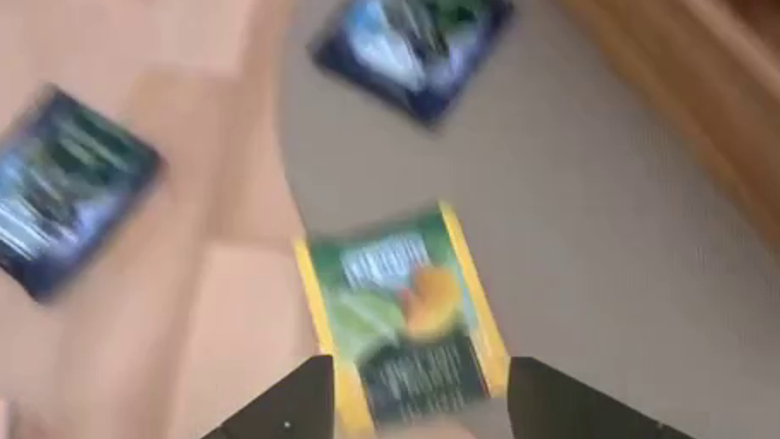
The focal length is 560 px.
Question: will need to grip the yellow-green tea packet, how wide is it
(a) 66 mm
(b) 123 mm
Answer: (a) 66 mm

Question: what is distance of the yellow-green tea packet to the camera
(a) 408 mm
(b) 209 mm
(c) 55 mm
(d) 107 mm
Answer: (b) 209 mm

